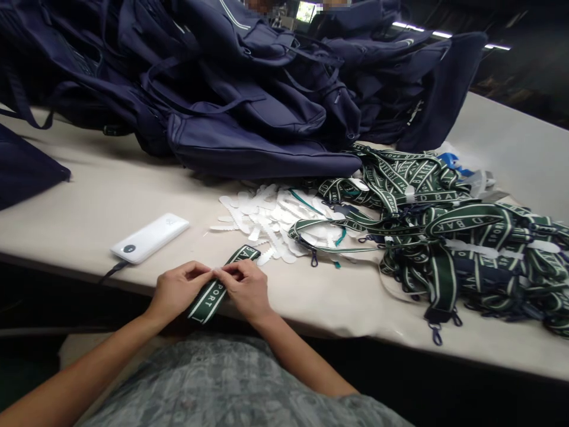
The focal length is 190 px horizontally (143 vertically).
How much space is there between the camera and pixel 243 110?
1.633 ft

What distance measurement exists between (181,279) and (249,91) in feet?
2.028

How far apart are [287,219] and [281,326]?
296 millimetres

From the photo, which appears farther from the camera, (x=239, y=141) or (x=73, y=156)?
(x=73, y=156)

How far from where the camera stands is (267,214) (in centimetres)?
50.2

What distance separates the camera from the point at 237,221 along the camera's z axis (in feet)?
1.553

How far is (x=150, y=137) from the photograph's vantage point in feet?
1.527

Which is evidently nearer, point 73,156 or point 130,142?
point 73,156

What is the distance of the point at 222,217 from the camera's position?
0.470 metres

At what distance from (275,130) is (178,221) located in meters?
0.453

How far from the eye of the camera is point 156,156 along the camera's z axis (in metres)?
0.563

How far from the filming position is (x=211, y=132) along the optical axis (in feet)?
1.345

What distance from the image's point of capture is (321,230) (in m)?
0.499

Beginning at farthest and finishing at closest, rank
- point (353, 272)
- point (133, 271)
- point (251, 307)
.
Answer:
point (353, 272), point (133, 271), point (251, 307)

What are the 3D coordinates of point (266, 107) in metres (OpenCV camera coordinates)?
(-0.052, -0.384, 0.507)

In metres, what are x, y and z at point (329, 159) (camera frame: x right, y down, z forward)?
(0.115, -0.190, 0.507)

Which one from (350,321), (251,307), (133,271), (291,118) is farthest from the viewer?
(291,118)

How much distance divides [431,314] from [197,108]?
32.69 inches

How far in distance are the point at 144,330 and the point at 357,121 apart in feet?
2.816

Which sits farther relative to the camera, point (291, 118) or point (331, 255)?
point (291, 118)

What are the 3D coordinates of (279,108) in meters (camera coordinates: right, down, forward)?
(-0.017, -0.393, 0.526)

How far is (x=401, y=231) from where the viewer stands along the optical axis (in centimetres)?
47.9

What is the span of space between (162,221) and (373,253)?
528mm
